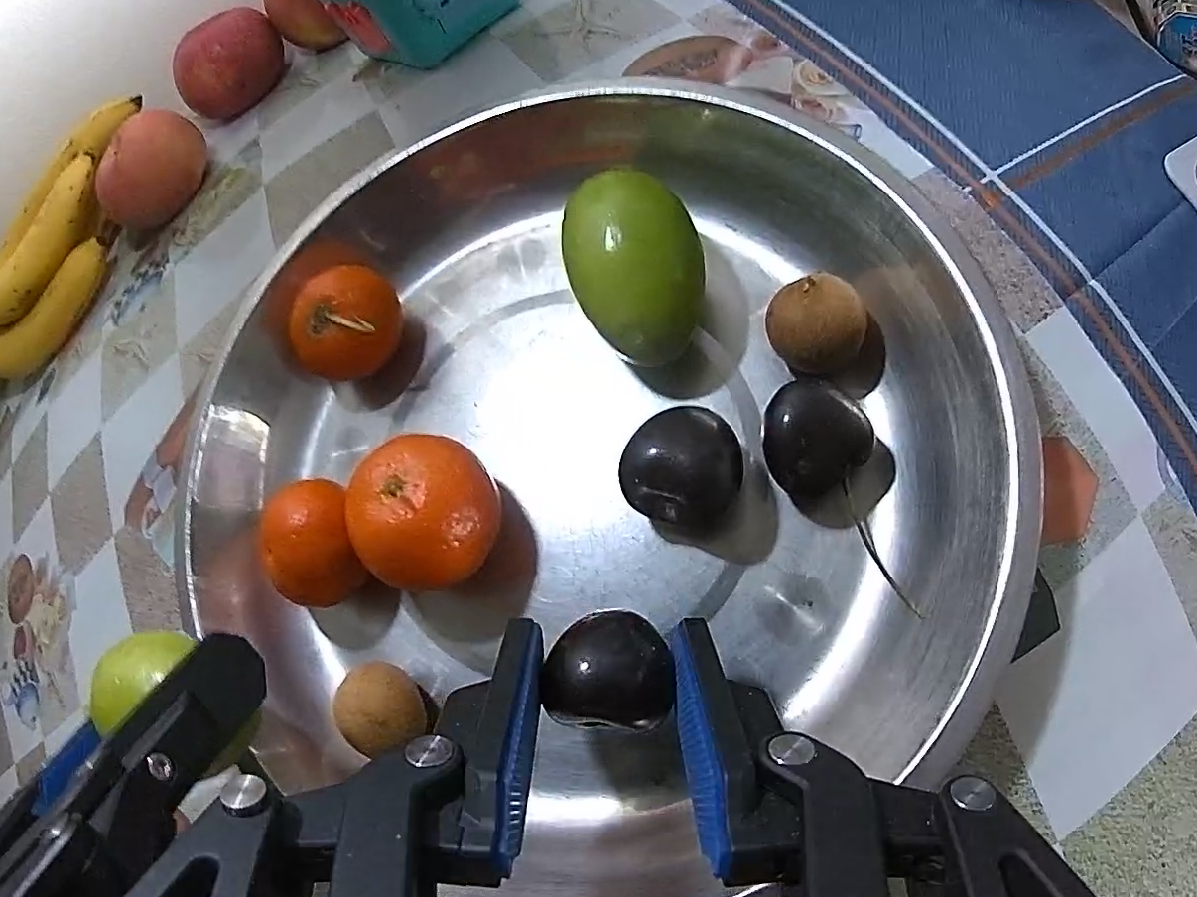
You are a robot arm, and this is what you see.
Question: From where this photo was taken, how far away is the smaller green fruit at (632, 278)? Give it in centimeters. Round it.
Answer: 14 centimeters

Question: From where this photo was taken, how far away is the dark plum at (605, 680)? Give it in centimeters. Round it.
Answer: 11 centimeters

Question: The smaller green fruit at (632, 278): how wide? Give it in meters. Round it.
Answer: 0.03 meters

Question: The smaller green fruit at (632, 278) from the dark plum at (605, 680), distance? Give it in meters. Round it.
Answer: 0.09 meters

